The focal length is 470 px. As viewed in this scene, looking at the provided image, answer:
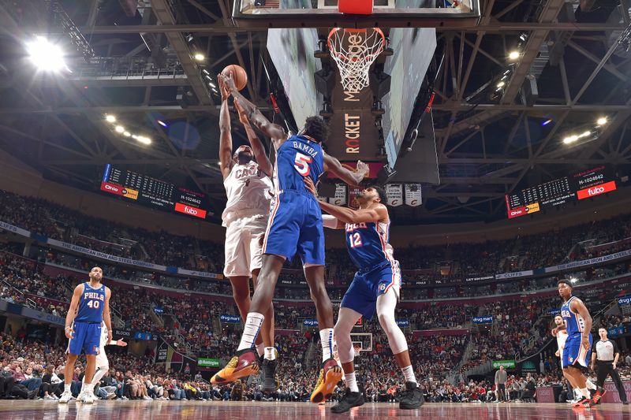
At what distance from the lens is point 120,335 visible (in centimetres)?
2466

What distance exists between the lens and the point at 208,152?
82.9 feet

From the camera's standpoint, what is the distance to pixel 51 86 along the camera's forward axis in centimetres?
1884

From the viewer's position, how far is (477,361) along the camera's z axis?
26.9m

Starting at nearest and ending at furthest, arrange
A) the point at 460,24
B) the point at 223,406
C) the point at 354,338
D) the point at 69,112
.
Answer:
the point at 460,24, the point at 223,406, the point at 69,112, the point at 354,338

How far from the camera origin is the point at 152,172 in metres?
29.4

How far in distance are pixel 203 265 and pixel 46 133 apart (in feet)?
44.2

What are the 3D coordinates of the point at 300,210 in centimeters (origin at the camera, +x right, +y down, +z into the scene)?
(-12, 1, 379)

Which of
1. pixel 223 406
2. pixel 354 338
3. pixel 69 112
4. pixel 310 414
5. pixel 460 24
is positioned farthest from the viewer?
pixel 354 338

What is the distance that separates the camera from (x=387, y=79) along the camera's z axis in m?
11.0

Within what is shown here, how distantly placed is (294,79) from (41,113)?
14106 millimetres

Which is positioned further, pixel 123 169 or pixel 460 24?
pixel 123 169

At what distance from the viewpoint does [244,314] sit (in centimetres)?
525

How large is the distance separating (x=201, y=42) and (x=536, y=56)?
36.4ft

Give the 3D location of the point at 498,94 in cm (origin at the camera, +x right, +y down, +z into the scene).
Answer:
(689, -433, 1755)

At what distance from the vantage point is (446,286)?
3369 cm

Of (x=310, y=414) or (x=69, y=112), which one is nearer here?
(x=310, y=414)

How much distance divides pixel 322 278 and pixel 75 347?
476 centimetres

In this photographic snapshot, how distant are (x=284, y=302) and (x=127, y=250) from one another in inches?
441

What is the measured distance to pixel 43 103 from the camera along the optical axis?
20000mm

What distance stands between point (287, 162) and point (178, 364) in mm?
25440

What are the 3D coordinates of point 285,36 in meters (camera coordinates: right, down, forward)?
(-0.75, -4.28, 11.53)
